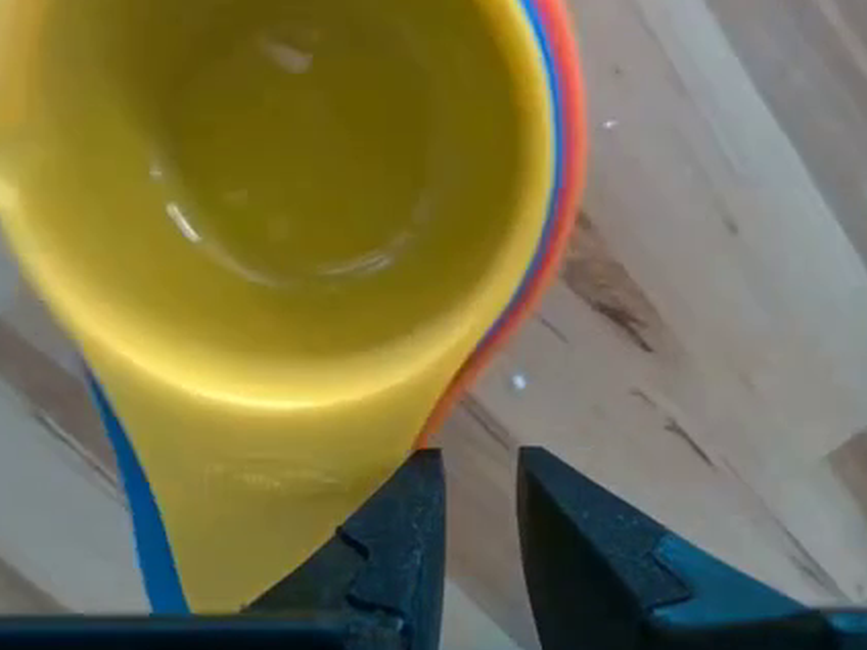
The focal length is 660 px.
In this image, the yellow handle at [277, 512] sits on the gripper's left.
